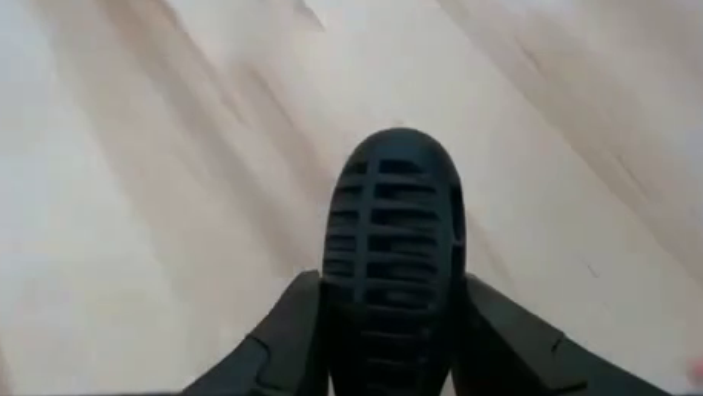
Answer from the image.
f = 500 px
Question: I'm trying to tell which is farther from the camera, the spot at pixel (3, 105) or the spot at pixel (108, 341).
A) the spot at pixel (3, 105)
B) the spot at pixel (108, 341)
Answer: A

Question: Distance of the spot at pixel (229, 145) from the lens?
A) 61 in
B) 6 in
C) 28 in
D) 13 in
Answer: B

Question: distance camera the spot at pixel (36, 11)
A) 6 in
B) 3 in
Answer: A

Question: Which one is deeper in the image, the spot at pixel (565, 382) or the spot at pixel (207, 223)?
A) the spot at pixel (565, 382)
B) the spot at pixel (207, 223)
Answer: B

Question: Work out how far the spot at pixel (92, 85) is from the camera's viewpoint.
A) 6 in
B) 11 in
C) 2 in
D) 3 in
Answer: A

